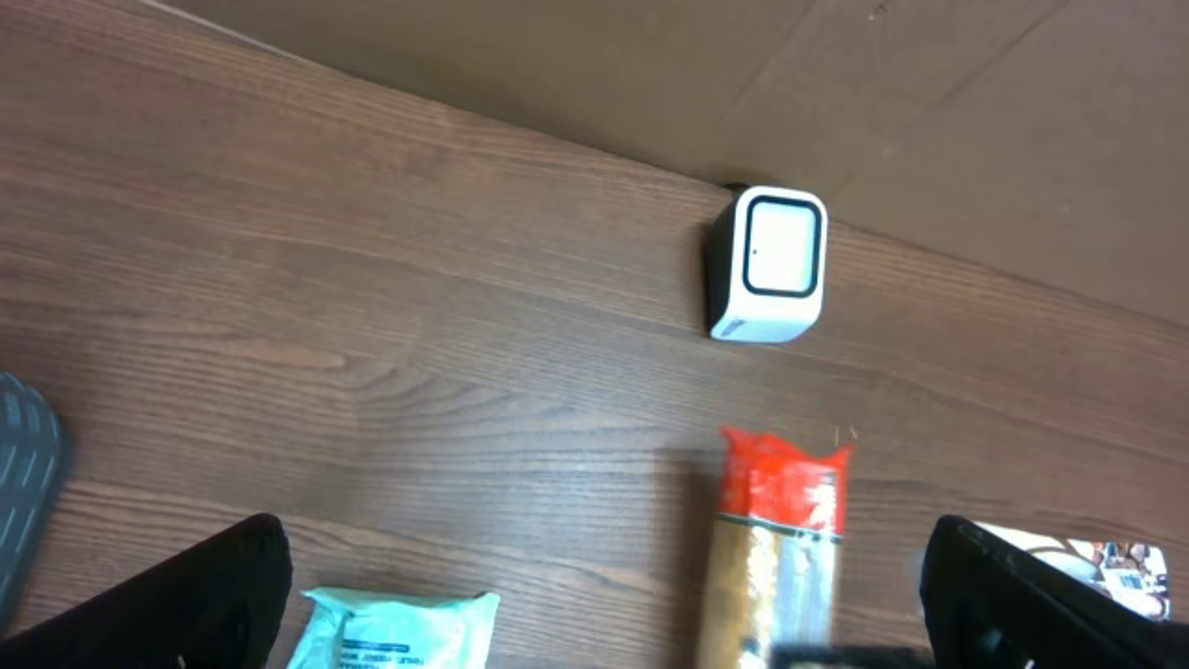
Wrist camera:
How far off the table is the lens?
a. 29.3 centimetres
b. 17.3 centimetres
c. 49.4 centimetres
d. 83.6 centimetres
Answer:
c.
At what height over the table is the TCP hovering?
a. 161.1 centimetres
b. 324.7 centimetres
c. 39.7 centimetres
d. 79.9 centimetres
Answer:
c.
